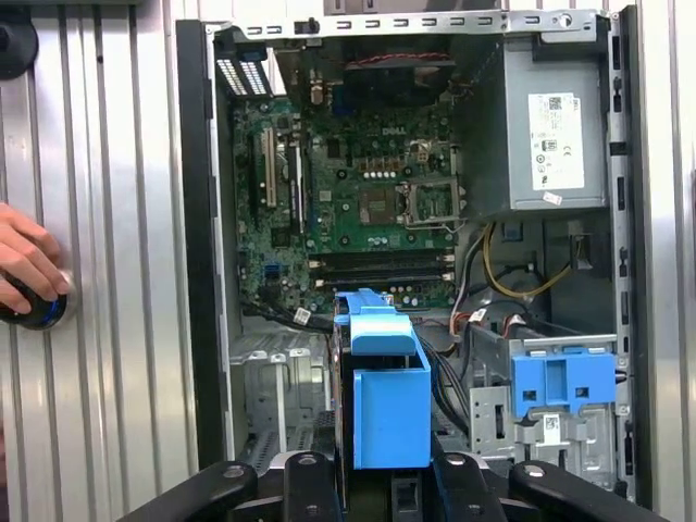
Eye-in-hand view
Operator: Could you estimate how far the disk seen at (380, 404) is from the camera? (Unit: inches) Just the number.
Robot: 4.3
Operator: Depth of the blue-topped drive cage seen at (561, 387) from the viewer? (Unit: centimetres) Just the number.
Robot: 34.5
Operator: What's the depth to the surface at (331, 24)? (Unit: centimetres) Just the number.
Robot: 32.9
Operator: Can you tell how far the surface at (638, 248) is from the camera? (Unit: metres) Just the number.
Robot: 0.337
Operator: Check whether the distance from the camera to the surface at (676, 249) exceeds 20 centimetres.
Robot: Yes.
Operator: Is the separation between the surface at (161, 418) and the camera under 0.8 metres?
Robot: Yes.
